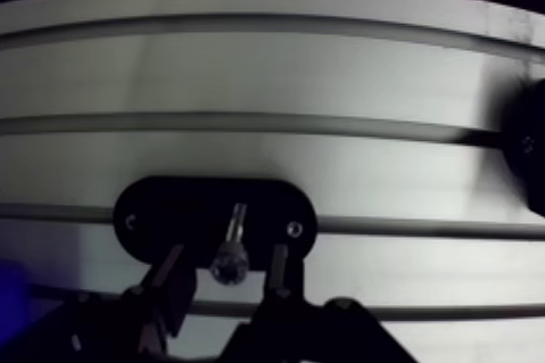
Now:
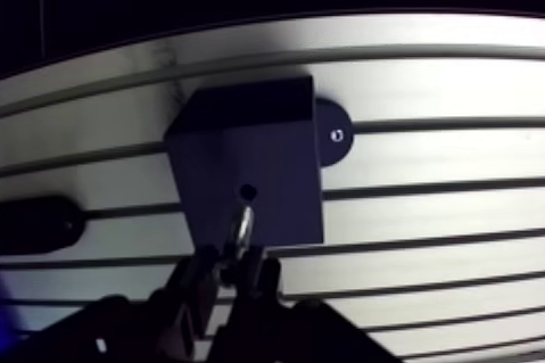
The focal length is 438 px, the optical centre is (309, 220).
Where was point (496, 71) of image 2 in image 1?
out of view
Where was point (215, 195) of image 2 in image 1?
out of view
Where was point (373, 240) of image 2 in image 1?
out of view
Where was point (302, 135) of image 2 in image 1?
out of view
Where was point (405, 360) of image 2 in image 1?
out of view
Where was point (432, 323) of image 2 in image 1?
out of view
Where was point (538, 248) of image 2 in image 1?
out of view
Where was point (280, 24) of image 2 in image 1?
out of view
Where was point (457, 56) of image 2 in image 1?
out of view
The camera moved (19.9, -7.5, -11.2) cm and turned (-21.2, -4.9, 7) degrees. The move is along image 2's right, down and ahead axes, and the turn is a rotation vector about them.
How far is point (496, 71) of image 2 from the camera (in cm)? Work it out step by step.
In image 1: out of view, so can't triangulate
Depth by eye ≈ 25.1 cm
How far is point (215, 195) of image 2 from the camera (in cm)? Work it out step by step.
In image 1: out of view, so can't triangulate
Depth by eye ≈ 22.3 cm
